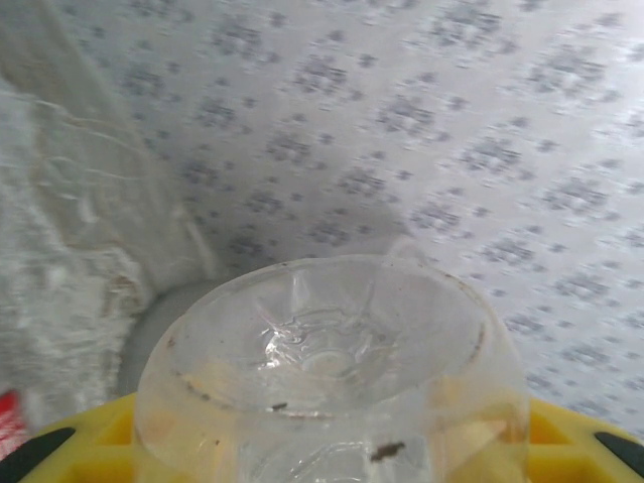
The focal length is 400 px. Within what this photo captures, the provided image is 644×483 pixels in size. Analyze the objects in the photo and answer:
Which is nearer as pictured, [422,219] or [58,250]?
[58,250]

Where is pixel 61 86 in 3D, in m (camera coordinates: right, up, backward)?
(-0.252, 0.151, -0.383)

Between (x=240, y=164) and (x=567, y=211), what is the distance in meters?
0.345

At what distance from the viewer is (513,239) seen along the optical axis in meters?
0.409

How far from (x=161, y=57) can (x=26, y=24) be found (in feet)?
0.376

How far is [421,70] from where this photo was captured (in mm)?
335

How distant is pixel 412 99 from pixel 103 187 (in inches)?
12.59

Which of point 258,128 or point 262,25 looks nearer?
point 262,25

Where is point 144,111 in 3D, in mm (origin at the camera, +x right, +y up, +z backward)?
(-203, 149, -452)

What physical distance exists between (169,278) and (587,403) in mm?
573

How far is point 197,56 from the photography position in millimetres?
391

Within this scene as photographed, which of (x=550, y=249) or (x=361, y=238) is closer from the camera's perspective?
(x=550, y=249)

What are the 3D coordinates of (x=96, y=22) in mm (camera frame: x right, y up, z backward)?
(-229, 222, -401)

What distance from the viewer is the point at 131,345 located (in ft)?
1.318

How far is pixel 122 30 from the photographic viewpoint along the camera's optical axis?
1.304 ft

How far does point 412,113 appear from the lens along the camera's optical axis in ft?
1.181

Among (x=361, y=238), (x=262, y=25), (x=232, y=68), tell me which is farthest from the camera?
(x=361, y=238)

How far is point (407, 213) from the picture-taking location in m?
0.429

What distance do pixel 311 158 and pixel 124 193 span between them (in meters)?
0.207

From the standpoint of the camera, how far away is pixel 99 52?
422mm

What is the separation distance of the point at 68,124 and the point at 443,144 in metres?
0.362

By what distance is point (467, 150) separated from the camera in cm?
36.6

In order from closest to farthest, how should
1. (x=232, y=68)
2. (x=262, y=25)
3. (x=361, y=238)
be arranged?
(x=262, y=25)
(x=232, y=68)
(x=361, y=238)
